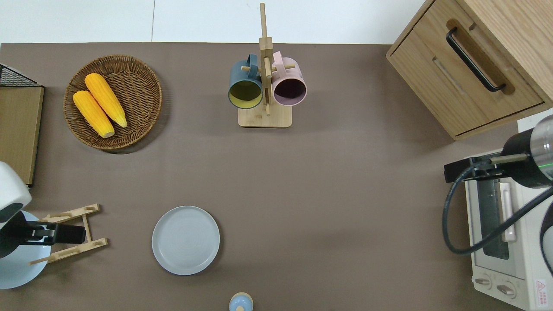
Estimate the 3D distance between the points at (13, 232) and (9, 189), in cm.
7.9
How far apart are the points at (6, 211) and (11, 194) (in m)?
0.021
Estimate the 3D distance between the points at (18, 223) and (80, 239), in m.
0.090
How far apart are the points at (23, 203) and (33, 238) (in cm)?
9.5
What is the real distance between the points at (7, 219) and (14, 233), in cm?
5.0
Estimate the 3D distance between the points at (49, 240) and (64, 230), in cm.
2.4
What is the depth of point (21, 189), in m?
0.358
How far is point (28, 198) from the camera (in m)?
0.362
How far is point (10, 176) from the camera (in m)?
0.361
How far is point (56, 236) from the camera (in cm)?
42.9
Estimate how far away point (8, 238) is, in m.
0.387
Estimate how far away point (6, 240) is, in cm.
38.5
